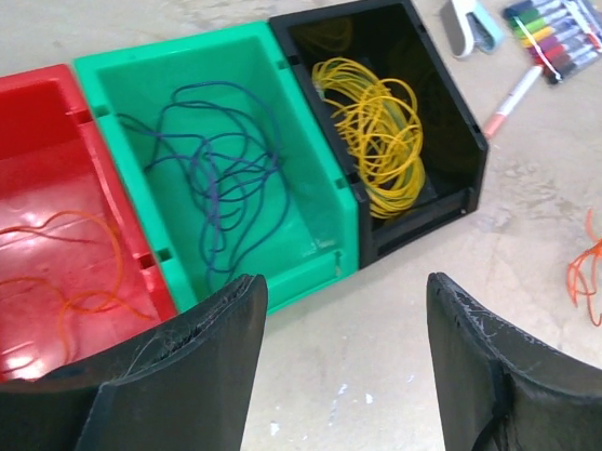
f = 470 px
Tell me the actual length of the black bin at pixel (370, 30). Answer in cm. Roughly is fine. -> 18
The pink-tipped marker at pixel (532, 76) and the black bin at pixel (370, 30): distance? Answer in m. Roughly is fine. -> 0.20
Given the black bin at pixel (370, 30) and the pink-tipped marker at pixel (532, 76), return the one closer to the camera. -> black bin
